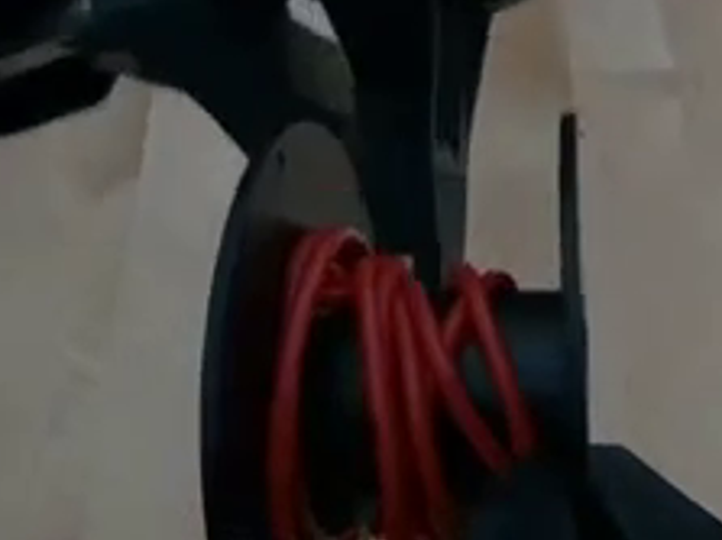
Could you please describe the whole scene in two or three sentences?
A dark spool with wide flanges has red cord wound loosely around its middle. Dark parts, possibly belonging to a gripper, reach in from the top of the view. The background is a pale, beige surface, and the picture is rather dim and blurry.

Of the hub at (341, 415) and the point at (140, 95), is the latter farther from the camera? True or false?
true

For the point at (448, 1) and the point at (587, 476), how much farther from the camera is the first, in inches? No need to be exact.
approx. 4 in

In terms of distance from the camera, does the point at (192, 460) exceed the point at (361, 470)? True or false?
true

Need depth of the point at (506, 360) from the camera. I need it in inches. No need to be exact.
approx. 4 in

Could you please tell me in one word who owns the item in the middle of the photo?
Unknown

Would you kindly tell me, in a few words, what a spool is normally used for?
Winding and storing cord or wire.

